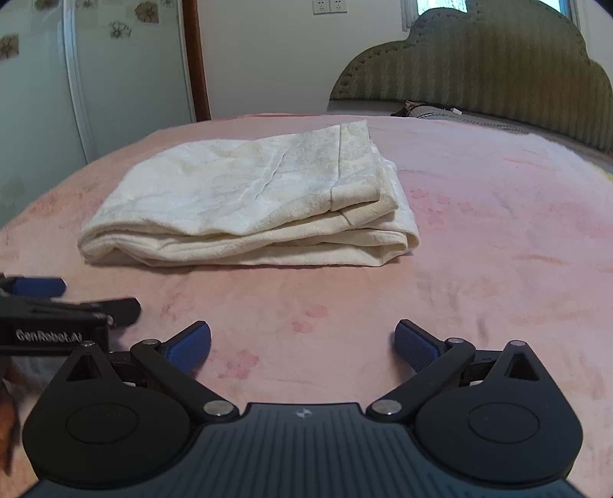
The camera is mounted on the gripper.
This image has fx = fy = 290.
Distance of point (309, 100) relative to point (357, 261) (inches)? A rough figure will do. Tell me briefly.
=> Around 55 inches, point to point.
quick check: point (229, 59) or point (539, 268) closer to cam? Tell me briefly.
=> Point (539, 268).
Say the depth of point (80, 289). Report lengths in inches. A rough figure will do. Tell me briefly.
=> 7 inches or so.
